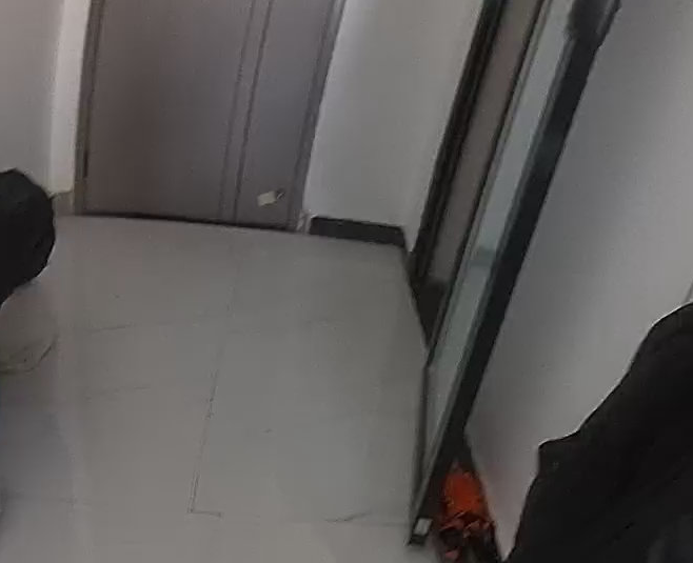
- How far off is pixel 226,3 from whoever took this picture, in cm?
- about 205.8 centimetres
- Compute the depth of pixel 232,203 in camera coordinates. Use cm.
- about 237.8 centimetres
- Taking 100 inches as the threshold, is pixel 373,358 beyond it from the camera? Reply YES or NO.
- NO
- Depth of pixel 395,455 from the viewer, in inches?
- about 51.9 inches
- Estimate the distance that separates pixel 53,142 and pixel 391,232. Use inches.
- about 51.0 inches
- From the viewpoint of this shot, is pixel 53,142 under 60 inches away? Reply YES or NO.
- NO
